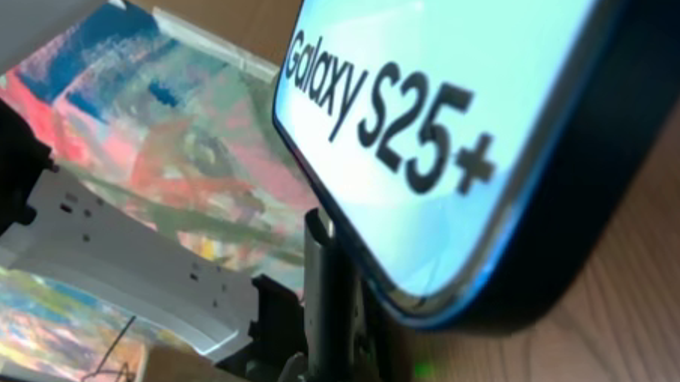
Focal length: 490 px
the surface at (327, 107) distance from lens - 7.2 cm.
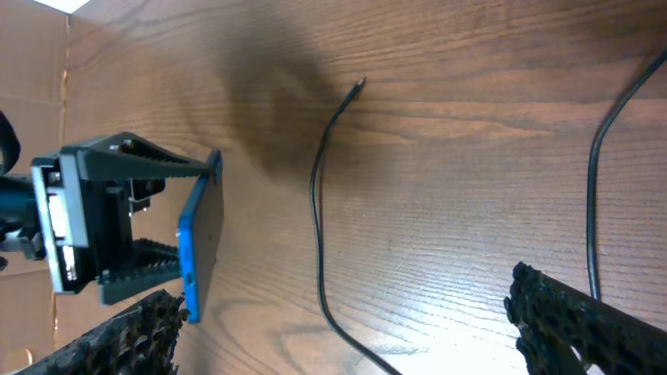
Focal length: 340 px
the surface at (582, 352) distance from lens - 6.9 cm.
